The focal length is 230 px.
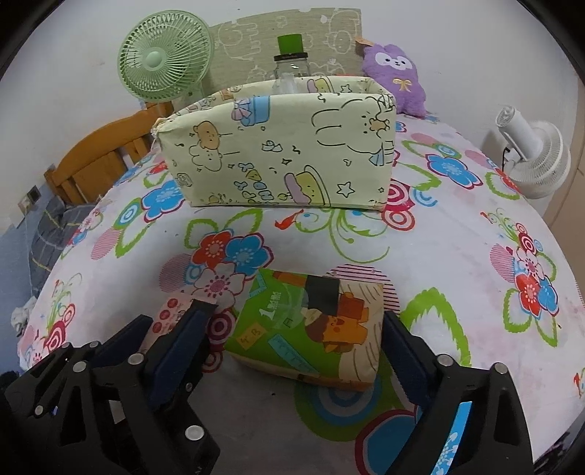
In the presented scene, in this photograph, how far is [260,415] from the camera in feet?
0.306

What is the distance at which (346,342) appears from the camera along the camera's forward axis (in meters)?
0.091

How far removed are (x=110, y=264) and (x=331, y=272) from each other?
226 millimetres

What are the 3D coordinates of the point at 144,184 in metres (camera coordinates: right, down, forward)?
(-0.237, -0.107, 0.299)

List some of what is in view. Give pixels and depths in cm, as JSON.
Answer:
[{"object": "floral cloth", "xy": [457, 256], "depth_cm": 13.8}, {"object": "green tissue pack", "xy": [311, 329], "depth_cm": 9.8}, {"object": "storage box", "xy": [278, 150], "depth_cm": 15.1}]

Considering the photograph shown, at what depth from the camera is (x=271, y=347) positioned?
95mm

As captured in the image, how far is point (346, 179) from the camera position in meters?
0.159

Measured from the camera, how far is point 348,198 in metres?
0.173

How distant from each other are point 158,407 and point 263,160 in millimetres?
165

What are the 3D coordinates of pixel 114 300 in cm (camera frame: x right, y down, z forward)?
(-15.9, 4.5, 15.5)

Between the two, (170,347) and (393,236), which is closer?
(170,347)

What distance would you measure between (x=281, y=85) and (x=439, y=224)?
0.636 feet

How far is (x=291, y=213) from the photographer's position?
0.192 meters

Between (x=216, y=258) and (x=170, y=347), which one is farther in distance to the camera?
(x=216, y=258)

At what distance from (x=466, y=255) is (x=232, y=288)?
0.179m

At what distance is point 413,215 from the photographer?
0.173 meters

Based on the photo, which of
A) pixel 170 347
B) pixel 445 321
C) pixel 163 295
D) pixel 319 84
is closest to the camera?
pixel 170 347

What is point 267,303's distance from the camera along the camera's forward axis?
110 millimetres
